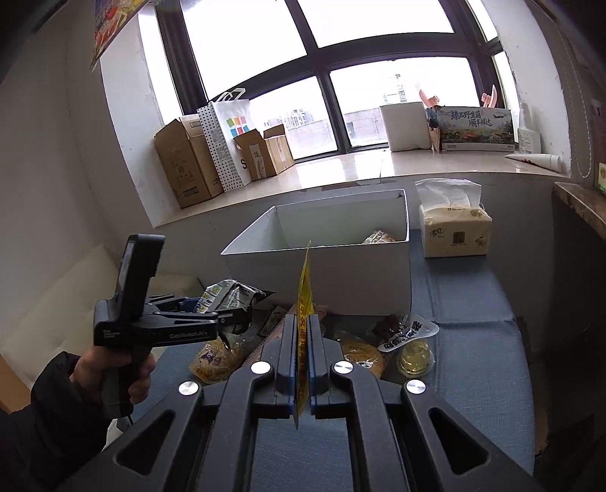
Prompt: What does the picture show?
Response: A gripper holds a thin yellow packet upright over a blue surface with snacks and an open white box, while a hand holds a black device on the left.

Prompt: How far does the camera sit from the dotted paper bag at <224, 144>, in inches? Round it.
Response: 32 inches

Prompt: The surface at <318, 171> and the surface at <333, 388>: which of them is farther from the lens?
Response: the surface at <318, 171>

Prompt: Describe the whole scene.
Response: A gripper holds a yellow packet in front of an open white box on a blue cloth surface, with assorted packaged items around it and a tissue pack beside the box. On the left, a hand grips a black handheld device. Behind, a large dark-framed window has a sill with cardboard boxes, a dotted paper bag and other items.

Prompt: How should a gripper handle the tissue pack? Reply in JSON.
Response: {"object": "tissue pack", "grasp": "by the sides of the pack", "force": "gentle", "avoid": "pulling on the tissue sticking out of the top"}

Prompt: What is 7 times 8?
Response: 56

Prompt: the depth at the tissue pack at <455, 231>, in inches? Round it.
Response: 13 inches

